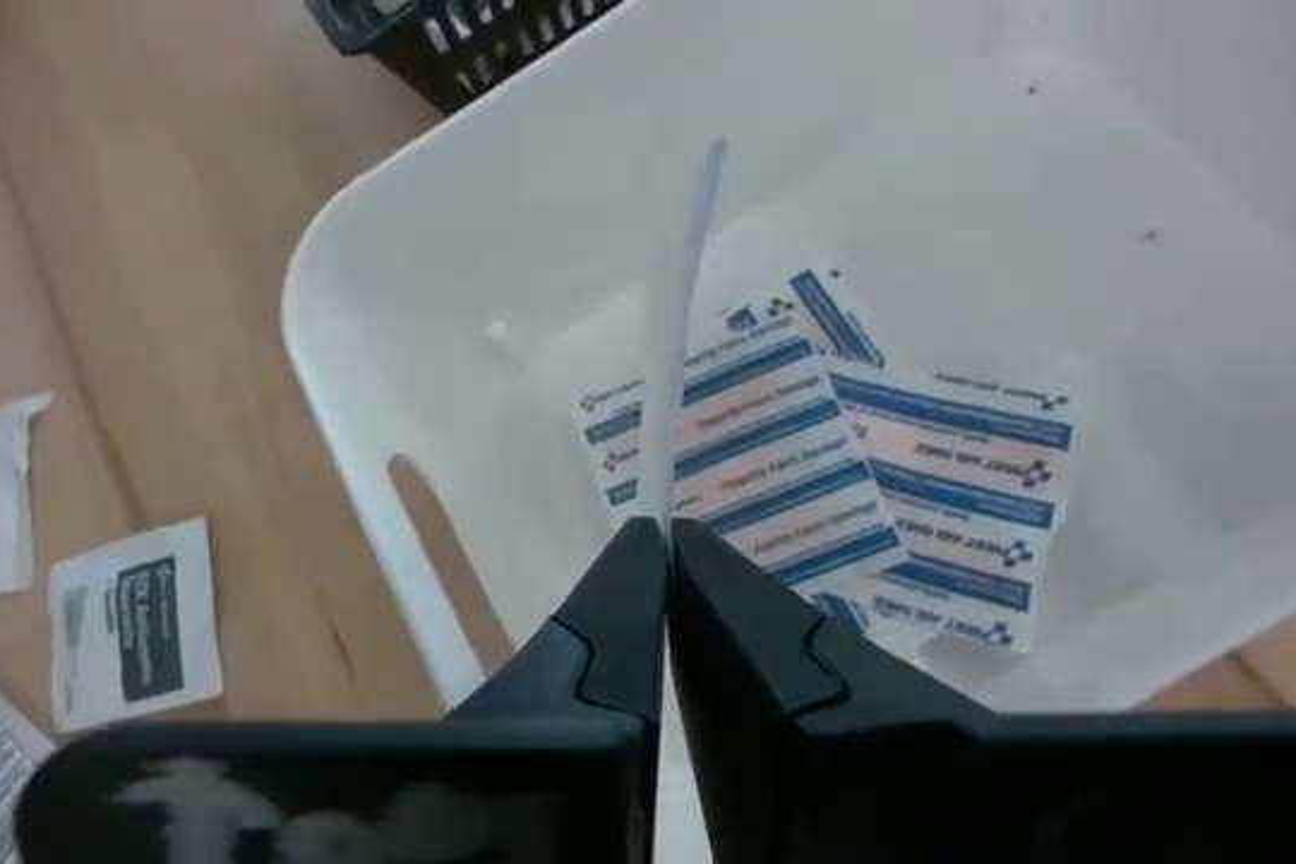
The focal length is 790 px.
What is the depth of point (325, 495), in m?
0.217
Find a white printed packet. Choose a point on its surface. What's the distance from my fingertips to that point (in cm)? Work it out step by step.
Where the fingertips would meet: pixel (680, 560), depth ≈ 10.9 cm
White printed packet: pixel (968, 440), depth ≈ 17.2 cm
Ahead = object depth - fingertip depth = 17.2 - 10.9 = 6.3 cm
Right of the fingertips ≈ 7.0 cm
Down from the fingertips ≈ -1.6 cm
Distance = √(ahead² + right² + down²) = √(6.3² + 7.0² + (-1.6)²) = 9.6 cm
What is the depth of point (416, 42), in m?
0.196
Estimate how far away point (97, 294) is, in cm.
25.6
